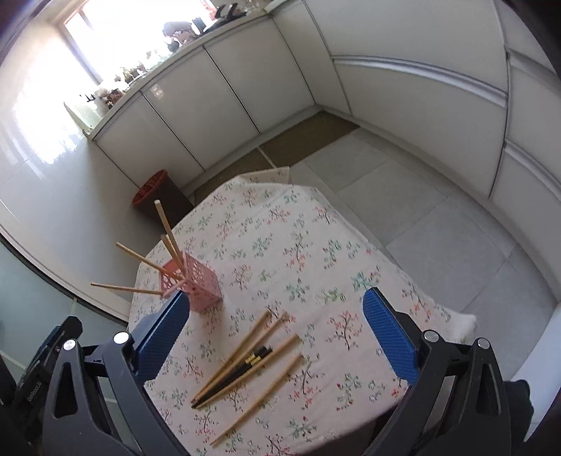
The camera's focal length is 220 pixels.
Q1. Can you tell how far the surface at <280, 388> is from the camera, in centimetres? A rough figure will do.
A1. Close to 25cm.

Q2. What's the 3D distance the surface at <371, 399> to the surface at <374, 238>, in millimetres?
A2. That's roughly 491mm.

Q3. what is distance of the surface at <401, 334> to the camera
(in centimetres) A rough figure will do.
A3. It's roughly 7cm from the lens.

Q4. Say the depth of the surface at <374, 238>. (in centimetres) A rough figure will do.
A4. Looks like 61cm.

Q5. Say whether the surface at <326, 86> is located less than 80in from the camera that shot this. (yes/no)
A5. yes

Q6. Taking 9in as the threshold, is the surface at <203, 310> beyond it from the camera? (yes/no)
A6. yes

